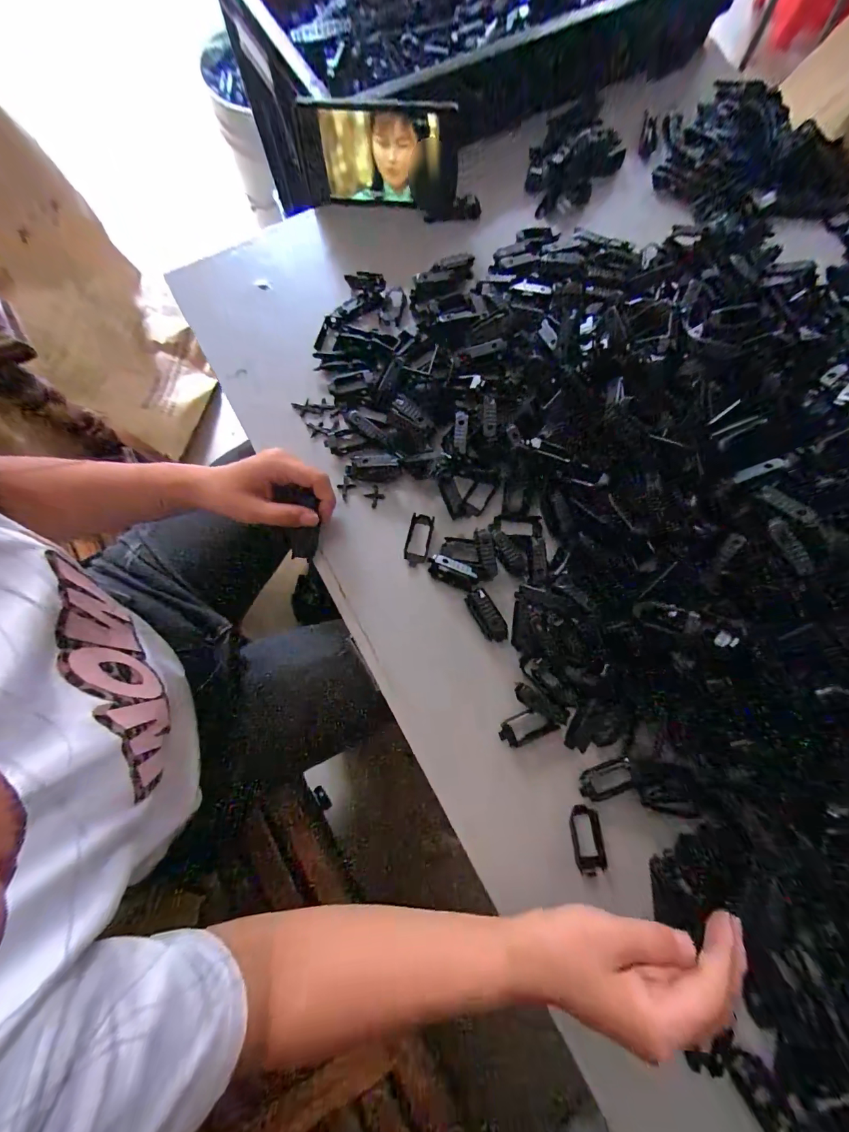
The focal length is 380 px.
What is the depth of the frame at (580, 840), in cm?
32.1
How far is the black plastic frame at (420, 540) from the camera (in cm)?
37.1
